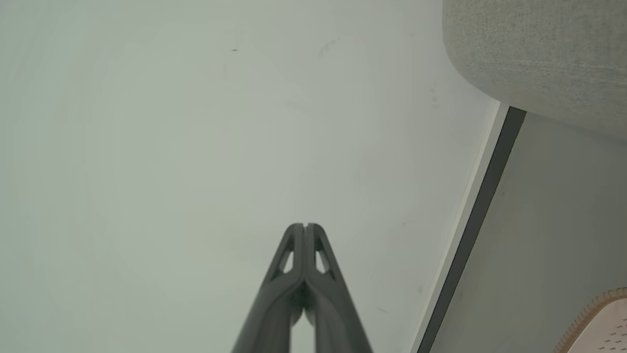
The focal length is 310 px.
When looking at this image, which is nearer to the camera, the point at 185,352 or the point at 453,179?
the point at 453,179

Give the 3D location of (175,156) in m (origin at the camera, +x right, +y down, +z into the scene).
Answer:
(-0.285, -0.041, 0.632)

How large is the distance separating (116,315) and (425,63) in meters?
0.955

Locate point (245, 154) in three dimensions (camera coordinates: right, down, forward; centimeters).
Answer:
(-14.4, -4.6, 64.5)

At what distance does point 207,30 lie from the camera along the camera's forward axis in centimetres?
55.9

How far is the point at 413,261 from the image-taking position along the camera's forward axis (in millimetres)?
789

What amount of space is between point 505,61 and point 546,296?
0.513 m

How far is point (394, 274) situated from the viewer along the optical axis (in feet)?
2.615

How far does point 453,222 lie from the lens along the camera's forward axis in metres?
0.757

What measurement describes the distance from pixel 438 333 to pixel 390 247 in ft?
1.217

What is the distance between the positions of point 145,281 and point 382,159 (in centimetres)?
64.7

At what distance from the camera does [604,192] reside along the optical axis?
481mm

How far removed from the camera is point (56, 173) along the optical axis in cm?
62.1

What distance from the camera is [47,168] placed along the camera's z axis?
616 mm

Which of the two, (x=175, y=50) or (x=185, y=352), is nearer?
(x=175, y=50)

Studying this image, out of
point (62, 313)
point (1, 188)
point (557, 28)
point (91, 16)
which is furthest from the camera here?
point (62, 313)

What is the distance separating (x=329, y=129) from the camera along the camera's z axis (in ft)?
2.110

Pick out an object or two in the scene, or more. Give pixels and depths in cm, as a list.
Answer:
- basket (587, 315): 33.6 cm
